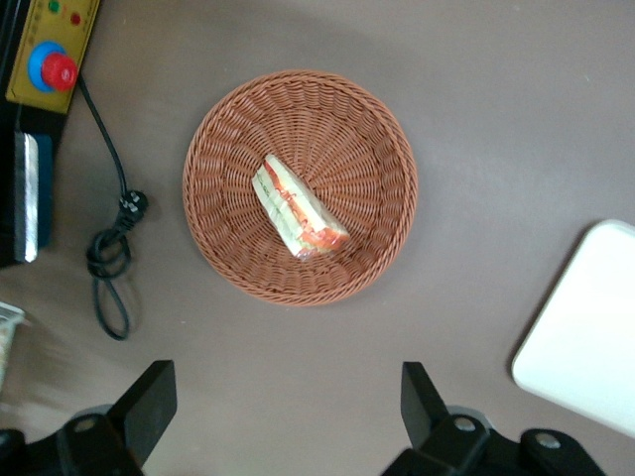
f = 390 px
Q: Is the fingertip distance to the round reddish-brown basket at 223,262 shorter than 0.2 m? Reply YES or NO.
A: NO
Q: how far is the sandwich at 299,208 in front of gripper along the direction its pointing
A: about 28.0 cm
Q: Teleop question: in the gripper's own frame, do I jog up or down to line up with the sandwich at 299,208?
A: up
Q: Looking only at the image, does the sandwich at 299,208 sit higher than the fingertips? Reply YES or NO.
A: YES
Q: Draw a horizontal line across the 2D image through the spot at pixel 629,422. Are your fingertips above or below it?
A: above
